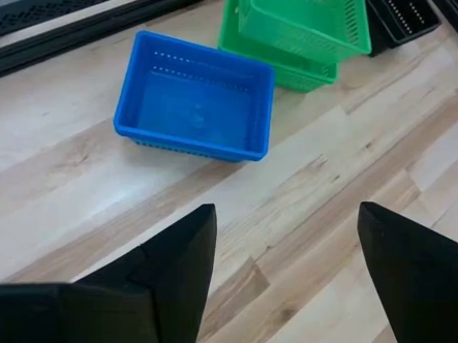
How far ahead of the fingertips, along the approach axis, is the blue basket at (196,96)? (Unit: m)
0.32 metres in the pointing direction.
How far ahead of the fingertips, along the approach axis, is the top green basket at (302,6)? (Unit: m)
0.40 metres in the pointing direction.
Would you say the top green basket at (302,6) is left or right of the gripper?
Right, that's it.
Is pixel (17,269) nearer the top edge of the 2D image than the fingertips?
No.
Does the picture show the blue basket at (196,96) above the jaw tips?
Yes.
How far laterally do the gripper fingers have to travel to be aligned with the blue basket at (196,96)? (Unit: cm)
8 centimetres left.
